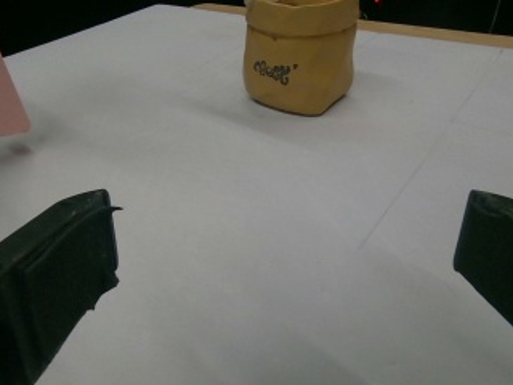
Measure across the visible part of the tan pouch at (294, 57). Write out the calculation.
Real size ≈ 7.8 cm
Edges: (244, 57), (351, 57)
Size in the image = 351 − 244 = 107 px
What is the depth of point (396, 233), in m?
0.17
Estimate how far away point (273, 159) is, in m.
0.22
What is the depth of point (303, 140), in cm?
23.6
